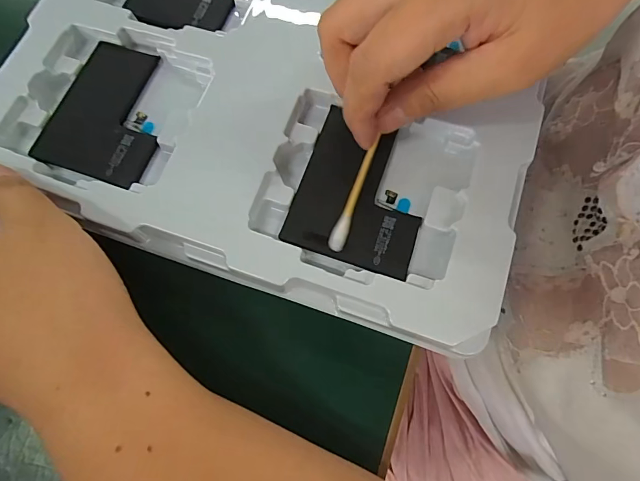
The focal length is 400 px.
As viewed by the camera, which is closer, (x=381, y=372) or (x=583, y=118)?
(x=381, y=372)

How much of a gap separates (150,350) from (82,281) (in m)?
0.03

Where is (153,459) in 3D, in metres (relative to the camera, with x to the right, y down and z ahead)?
(-0.050, 0.066, 0.119)

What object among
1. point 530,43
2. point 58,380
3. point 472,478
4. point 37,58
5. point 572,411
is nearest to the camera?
point 58,380

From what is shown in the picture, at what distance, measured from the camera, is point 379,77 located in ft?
0.50

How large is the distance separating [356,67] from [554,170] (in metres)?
0.16

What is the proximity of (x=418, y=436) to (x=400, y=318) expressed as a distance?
212 mm

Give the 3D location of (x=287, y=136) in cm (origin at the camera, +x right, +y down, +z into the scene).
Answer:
(-1.6, -5.1, 19.5)

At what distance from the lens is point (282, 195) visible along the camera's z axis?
0.19 metres

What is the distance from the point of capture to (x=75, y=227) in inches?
6.42

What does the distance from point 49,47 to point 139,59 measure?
47 millimetres

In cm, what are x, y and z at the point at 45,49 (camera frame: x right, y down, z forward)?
(-15.1, -10.5, 21.8)

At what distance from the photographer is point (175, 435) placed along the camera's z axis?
0.12 meters

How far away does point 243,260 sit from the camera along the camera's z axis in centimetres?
17.6

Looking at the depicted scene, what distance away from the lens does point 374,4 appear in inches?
6.11

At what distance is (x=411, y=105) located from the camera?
174 millimetres

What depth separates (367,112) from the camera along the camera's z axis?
0.17m

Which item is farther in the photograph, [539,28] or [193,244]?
[193,244]

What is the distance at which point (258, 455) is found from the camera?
132 mm

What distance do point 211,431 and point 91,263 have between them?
76mm

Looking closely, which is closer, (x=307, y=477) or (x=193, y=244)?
(x=307, y=477)

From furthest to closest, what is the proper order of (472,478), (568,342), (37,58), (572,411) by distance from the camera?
(472,478), (37,58), (568,342), (572,411)

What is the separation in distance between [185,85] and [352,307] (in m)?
0.15
